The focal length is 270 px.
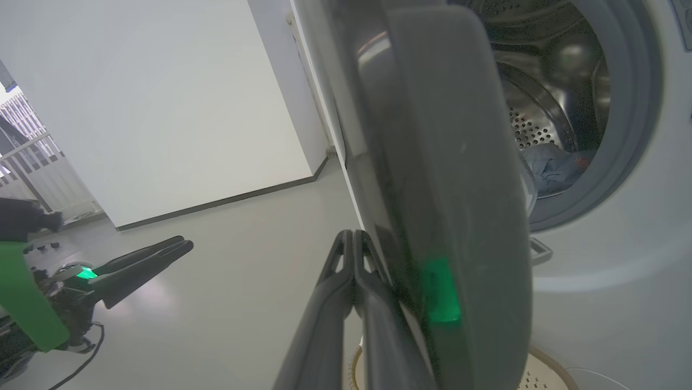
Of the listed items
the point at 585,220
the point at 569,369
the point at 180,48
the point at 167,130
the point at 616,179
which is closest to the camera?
the point at 616,179

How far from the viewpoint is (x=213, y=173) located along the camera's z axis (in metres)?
2.042

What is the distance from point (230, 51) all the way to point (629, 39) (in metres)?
1.932

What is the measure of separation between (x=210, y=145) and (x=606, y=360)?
220.7 cm

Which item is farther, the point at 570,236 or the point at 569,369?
the point at 569,369

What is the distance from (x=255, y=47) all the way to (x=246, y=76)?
181mm

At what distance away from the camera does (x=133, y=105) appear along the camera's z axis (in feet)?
6.048

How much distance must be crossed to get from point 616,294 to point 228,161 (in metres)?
2.135

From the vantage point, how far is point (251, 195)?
2102mm

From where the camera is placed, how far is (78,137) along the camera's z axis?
6.576 ft

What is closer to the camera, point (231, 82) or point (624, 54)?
point (624, 54)

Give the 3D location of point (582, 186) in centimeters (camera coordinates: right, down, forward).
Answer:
(24.6, -3.2, 26.5)

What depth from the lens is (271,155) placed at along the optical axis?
1930 millimetres

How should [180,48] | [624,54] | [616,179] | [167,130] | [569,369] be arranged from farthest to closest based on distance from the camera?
1. [167,130]
2. [180,48]
3. [569,369]
4. [616,179]
5. [624,54]

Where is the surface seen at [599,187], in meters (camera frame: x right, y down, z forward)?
(0.252, -0.030, 0.251)

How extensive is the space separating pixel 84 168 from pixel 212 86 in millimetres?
1442

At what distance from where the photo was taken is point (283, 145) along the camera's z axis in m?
1.890

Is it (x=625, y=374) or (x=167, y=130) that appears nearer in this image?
(x=625, y=374)

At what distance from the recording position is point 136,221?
7.552 feet

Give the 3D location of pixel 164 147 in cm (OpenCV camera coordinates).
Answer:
(-136.2, -53.0, 197.5)

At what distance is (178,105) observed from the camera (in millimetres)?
1813

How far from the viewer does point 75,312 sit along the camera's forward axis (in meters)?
0.237

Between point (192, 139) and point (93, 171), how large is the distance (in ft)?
3.401
